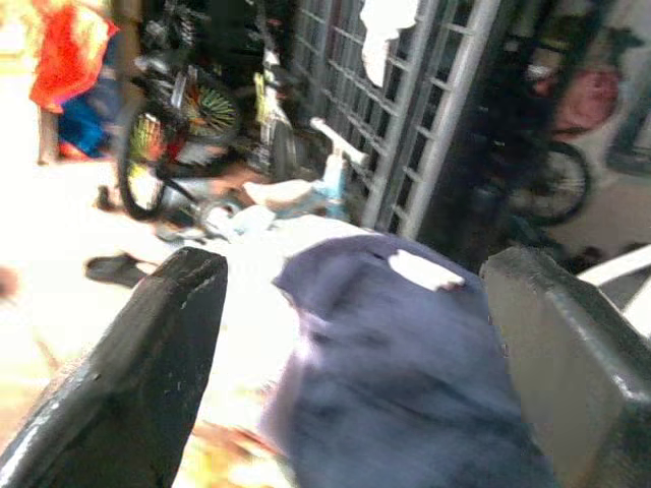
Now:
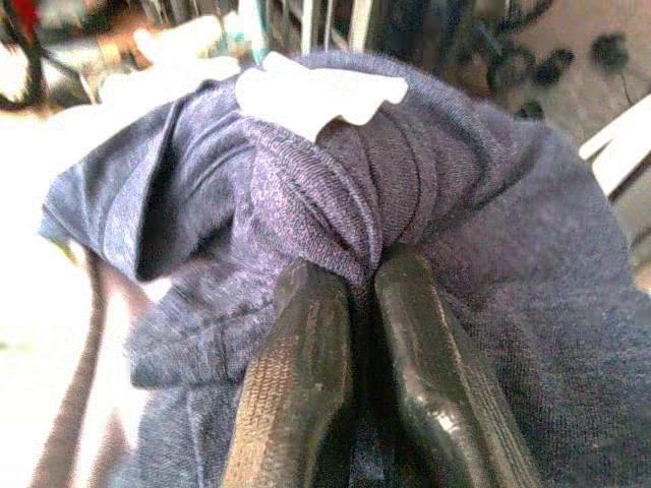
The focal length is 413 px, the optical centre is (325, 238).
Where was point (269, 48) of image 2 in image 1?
[342, 207]
